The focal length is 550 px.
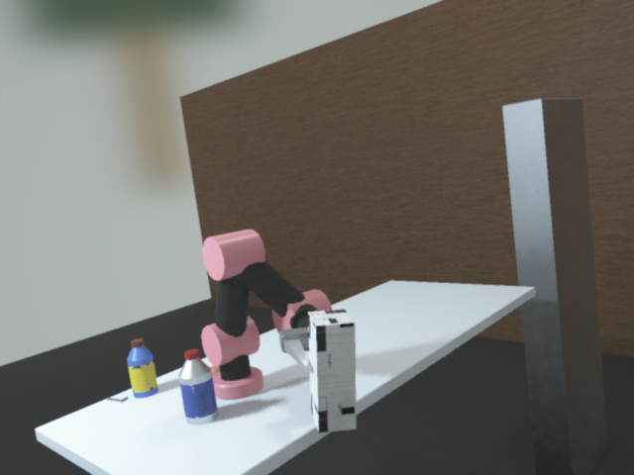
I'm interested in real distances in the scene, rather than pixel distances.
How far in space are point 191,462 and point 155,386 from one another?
0.393 meters

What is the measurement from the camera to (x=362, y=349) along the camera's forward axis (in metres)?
1.481

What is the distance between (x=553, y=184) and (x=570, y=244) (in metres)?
0.290

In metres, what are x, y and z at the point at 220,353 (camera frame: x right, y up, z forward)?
(-0.217, -0.261, 1.227)

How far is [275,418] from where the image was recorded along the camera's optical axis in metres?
1.126

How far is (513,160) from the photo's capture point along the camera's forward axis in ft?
7.187

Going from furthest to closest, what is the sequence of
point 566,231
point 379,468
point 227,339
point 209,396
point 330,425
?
point 379,468 > point 566,231 > point 227,339 > point 209,396 > point 330,425

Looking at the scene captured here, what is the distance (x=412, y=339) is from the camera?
1513mm

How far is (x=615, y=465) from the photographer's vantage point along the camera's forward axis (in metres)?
2.473

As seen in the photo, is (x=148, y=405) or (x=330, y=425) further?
(x=148, y=405)

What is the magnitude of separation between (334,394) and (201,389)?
1.042 feet

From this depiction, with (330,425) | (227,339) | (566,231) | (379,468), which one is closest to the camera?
(330,425)

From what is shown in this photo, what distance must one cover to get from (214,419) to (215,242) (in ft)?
1.217

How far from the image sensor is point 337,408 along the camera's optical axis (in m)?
0.969

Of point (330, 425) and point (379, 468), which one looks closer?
point (330, 425)

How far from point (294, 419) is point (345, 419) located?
0.566 ft

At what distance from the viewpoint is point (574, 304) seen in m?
2.315

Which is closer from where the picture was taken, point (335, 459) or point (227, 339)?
point (227, 339)

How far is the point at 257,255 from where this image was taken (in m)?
1.187

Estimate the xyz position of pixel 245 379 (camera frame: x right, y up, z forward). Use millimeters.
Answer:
(-166, -328, 1265)

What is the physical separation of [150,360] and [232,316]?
270 mm

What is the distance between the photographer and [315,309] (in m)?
1.218

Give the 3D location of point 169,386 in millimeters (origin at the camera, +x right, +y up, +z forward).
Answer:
(-372, -377, 1373)
